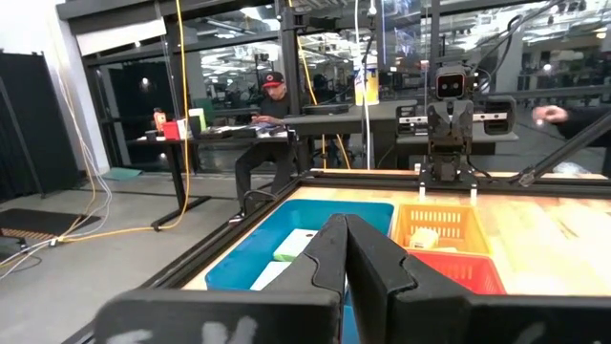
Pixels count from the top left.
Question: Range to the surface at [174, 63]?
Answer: 3.507 m

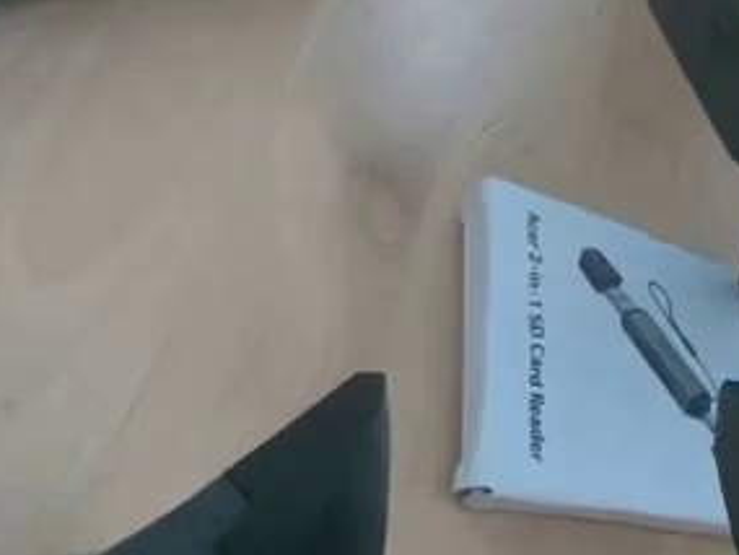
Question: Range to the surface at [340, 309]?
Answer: 0.204 m

